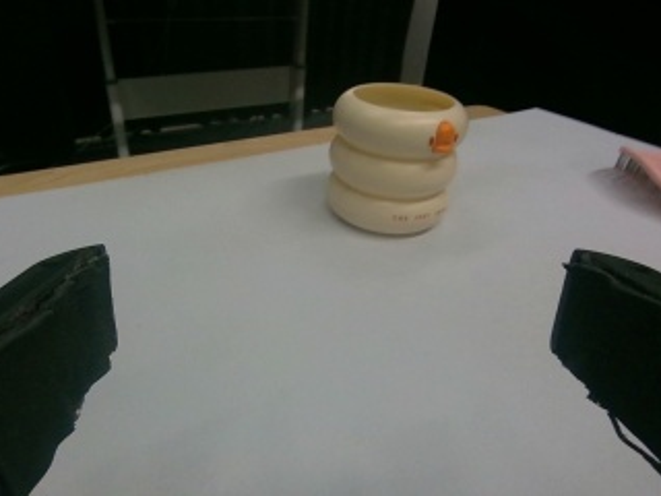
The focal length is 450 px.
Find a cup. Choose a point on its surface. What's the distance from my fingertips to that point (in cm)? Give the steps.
Where the fingertips would meet: pixel (331, 274), depth ≈ 11.2 cm
Cup: pixel (395, 158), depth ≈ 32.3 cm
Forward = object depth - fingertip depth = 32.3 - 11.2 = 21.1 cm
Right of the fingertips ≈ 6.6 cm
Down from the fingertips ≈ -7.1 cm
Distance = √(forward² + right² + down²) = √(21.1² + 6.6² + (-7.1)²) = 23.2 cm
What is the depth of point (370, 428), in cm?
21.4
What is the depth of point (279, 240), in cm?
34.8
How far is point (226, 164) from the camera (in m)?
0.464
